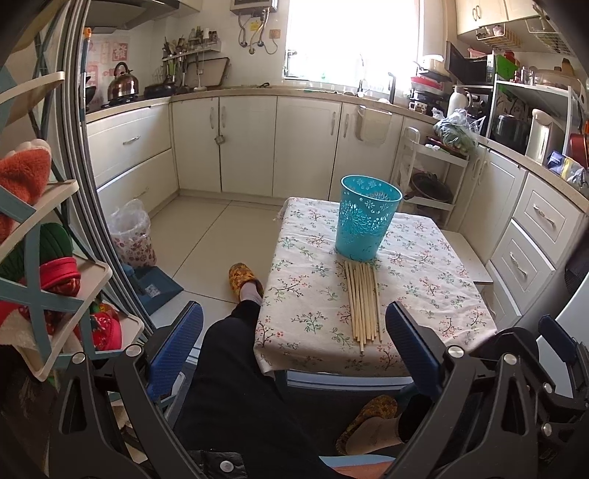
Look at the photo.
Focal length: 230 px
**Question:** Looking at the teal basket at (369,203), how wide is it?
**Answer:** 109 mm

